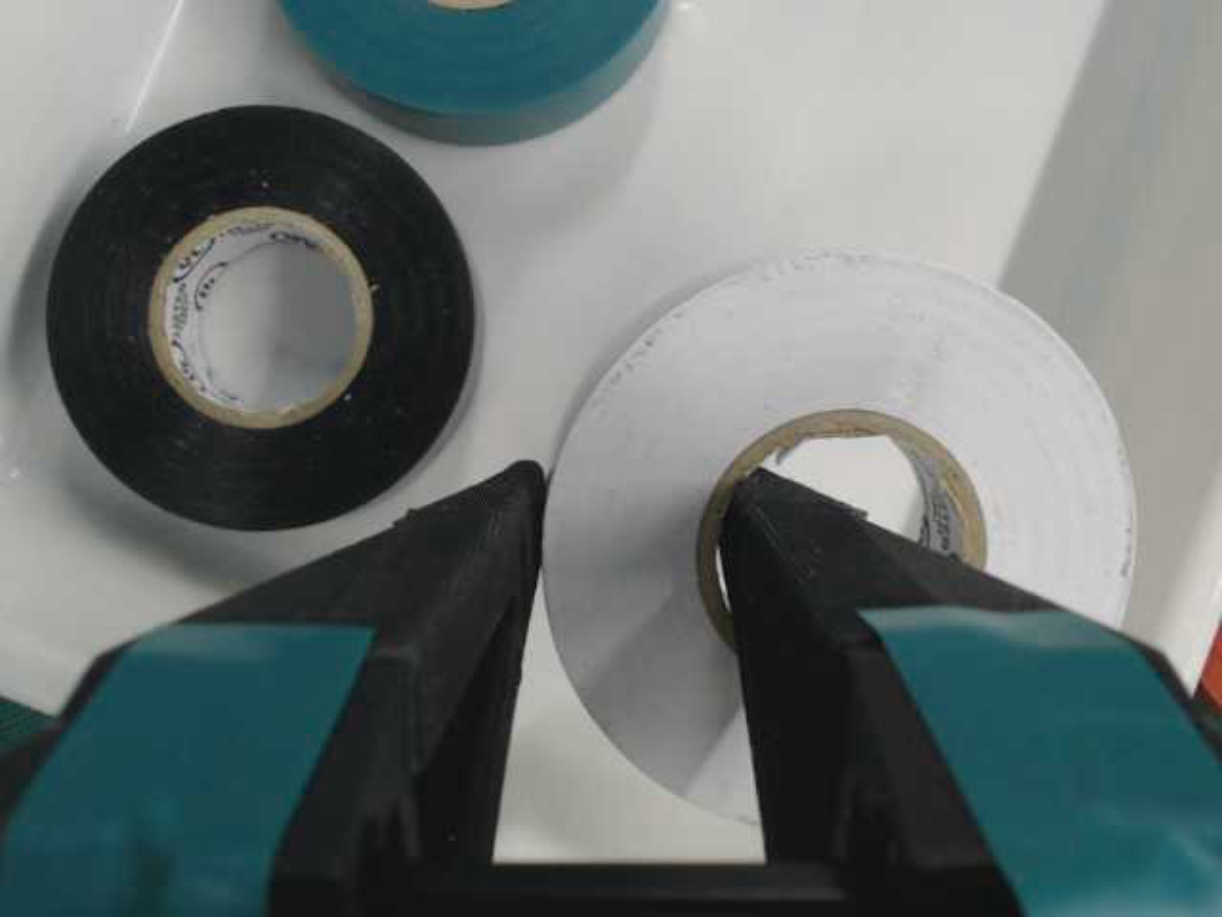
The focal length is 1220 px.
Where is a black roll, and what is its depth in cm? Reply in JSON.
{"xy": [214, 463], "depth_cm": 20.1}
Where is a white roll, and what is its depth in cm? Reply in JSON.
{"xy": [846, 344], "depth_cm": 12.7}
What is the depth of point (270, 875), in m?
0.060
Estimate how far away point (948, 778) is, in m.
0.067
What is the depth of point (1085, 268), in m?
0.224
